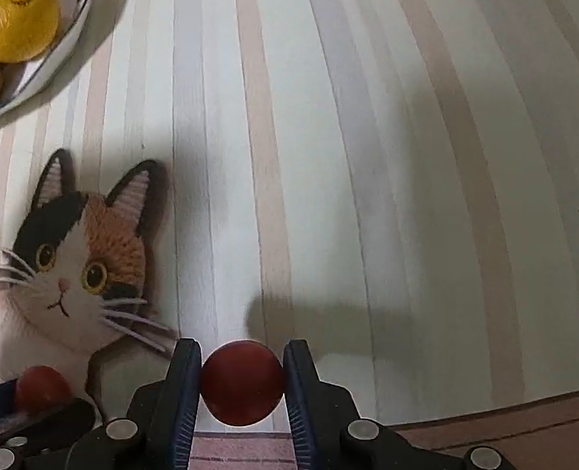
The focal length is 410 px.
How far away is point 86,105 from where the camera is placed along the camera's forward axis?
210 mm

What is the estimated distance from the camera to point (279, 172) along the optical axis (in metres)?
0.17

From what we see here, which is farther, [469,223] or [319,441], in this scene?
[469,223]

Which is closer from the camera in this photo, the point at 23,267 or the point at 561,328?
the point at 561,328

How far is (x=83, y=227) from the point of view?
0.621ft

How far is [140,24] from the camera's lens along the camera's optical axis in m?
0.22

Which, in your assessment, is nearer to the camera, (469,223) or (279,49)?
(469,223)

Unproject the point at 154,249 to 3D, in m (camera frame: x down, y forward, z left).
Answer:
(0.007, 0.176, 0.060)

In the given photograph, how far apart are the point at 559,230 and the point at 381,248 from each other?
0.08m

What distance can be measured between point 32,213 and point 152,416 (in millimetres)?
178

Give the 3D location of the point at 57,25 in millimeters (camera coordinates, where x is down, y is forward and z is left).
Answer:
(-139, 209, 145)

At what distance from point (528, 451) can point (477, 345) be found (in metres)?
0.05

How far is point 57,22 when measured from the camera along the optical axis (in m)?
0.21

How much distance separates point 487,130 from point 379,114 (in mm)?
48

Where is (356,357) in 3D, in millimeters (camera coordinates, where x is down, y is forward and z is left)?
(45, 146, -26)

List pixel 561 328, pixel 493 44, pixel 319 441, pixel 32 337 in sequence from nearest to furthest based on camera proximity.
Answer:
pixel 319 441
pixel 561 328
pixel 493 44
pixel 32 337

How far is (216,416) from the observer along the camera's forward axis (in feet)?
0.37

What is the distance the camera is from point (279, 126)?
6.95 inches

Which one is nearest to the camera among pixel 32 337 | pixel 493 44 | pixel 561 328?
pixel 561 328

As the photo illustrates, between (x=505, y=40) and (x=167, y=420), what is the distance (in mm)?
203

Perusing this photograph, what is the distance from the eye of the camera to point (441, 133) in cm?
15.9

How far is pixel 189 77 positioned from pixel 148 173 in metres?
0.06

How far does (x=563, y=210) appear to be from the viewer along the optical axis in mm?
139
